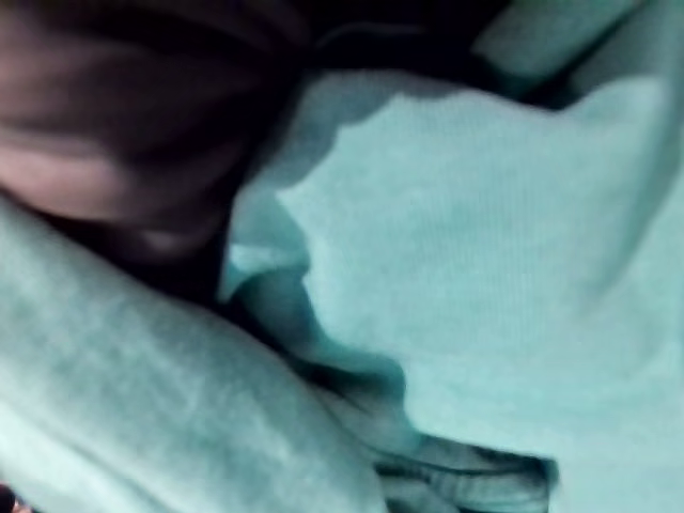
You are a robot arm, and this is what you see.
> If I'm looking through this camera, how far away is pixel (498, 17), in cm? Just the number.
6.1
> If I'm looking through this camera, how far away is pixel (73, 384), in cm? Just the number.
6.4
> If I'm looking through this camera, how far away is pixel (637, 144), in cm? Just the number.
5.6
